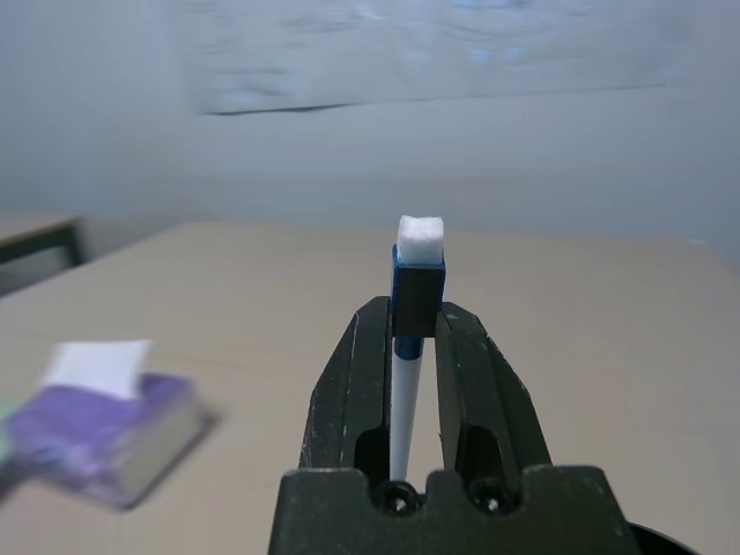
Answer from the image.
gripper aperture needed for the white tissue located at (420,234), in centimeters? Just about 1.1 centimeters.
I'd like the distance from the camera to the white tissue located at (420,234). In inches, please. I'd estimate 4.5 inches.
